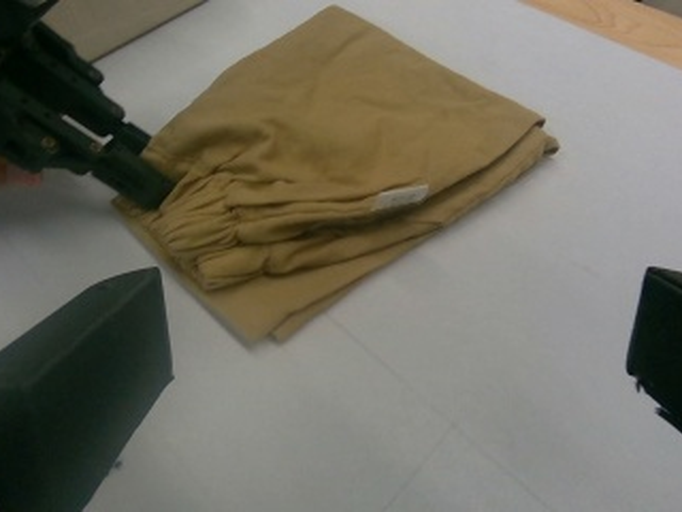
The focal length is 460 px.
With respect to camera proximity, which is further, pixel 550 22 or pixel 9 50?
pixel 550 22

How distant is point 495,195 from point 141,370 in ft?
0.744

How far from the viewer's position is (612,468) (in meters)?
0.185

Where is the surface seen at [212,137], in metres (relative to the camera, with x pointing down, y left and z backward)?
(-0.061, 0.066, -0.241)

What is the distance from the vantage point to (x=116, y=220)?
0.888 ft

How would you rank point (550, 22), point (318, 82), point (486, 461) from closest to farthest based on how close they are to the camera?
1. point (486, 461)
2. point (318, 82)
3. point (550, 22)

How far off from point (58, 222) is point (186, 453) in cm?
15.9

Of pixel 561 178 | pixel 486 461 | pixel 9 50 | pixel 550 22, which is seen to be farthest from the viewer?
pixel 550 22

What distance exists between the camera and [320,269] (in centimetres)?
23.5

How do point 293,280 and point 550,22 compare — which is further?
point 550,22

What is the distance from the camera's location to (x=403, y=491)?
186 mm

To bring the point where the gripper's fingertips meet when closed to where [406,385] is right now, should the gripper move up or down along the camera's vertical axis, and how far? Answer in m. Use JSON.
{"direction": "down", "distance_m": 0.052}

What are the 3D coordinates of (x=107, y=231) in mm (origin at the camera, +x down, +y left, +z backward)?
(-14, 132, -266)

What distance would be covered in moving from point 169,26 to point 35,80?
6.83 inches

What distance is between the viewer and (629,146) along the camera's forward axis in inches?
10.95

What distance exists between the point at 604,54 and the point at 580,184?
5.22 inches

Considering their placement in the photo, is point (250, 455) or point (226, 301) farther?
point (226, 301)

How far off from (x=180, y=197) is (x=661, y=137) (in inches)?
11.39

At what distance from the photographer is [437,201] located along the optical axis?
0.799 feet

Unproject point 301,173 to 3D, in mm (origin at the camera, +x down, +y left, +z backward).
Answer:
(-44, 21, -248)

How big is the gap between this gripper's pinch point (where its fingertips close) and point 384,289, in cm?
12.5

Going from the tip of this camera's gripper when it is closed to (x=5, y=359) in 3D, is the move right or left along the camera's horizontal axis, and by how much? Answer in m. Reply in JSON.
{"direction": "left", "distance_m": 0.057}

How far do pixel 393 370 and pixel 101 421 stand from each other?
0.520 ft

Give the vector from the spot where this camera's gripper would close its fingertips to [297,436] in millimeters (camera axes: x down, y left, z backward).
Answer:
(72, 31, -89)

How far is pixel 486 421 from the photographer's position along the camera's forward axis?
19.9cm

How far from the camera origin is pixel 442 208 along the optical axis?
24.2 centimetres

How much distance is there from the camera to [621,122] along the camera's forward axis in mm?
290
